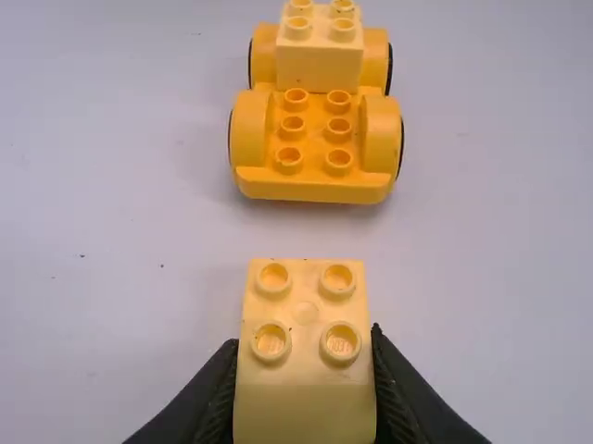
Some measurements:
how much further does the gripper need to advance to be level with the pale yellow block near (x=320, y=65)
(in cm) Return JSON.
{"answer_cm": 7.7}
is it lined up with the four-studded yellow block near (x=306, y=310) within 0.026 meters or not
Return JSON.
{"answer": true}
